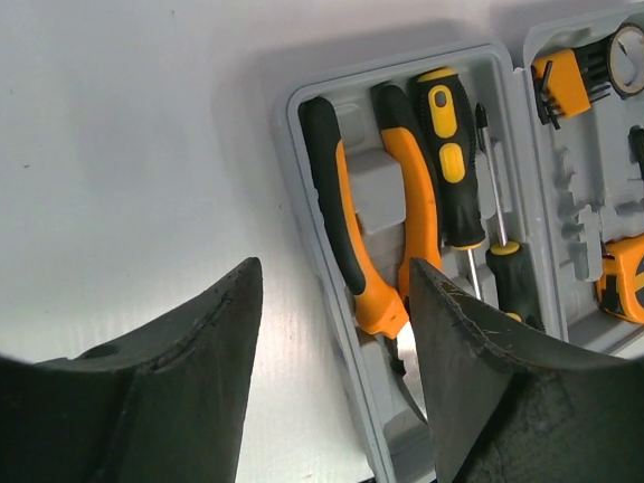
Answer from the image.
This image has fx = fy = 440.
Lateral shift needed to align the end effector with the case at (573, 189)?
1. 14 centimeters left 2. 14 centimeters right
2. 14 centimeters right
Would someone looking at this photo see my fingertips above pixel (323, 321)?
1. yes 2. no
1. yes
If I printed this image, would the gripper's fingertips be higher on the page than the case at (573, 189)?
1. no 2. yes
1. no
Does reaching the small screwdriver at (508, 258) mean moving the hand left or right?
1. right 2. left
1. right
